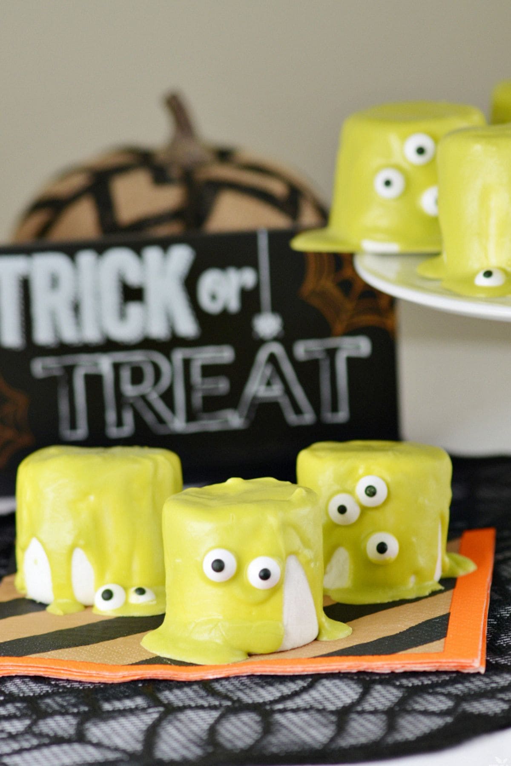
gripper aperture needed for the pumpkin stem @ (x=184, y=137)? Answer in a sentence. It's about 1.1 cm across.
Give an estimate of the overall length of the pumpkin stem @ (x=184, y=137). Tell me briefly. Somewhere around 2.3 cm.
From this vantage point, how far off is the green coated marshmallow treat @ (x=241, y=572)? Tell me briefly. About 34.8 cm from the camera.
